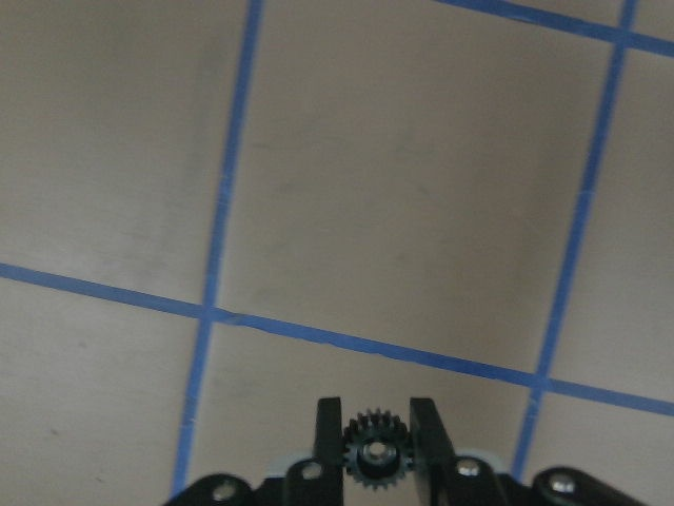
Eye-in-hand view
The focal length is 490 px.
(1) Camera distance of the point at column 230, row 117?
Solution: 12.7 inches
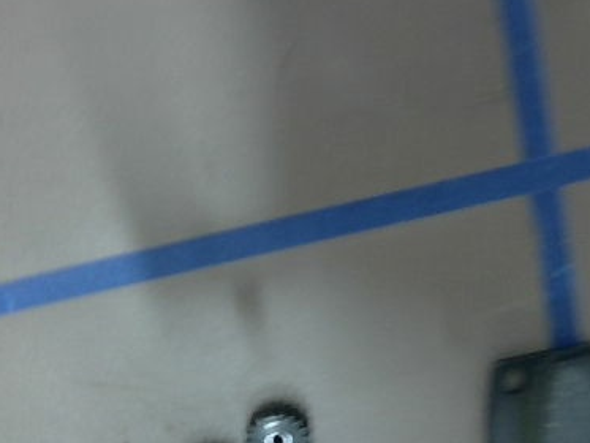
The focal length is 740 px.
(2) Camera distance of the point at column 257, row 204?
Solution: 9.3 inches
